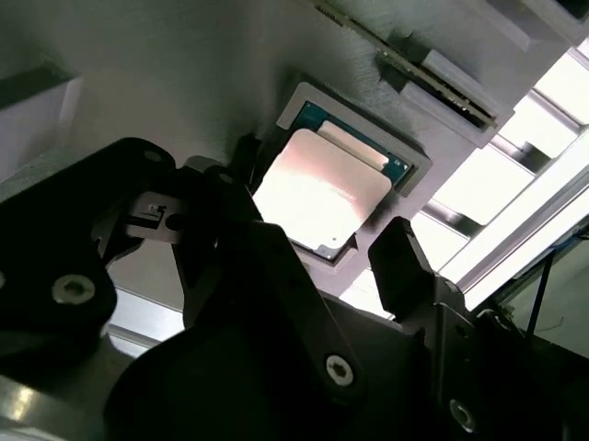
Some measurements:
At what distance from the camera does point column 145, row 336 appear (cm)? 21.5 centimetres
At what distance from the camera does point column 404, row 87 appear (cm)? 11.0 centimetres
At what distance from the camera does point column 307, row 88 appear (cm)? 12.2 centimetres
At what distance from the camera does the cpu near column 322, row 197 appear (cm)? 14.1 centimetres
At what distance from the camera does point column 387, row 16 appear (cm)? 11.8 centimetres
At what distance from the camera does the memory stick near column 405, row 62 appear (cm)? 10.6 centimetres
